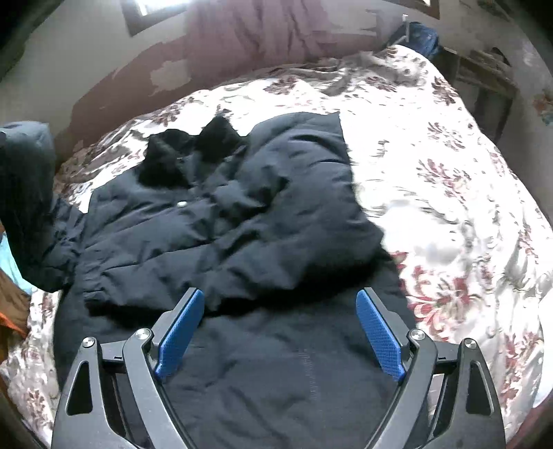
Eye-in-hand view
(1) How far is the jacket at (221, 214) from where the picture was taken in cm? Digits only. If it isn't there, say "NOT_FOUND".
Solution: 28
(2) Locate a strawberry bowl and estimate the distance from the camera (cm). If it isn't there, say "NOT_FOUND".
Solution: NOT_FOUND
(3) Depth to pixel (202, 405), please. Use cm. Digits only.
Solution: 15
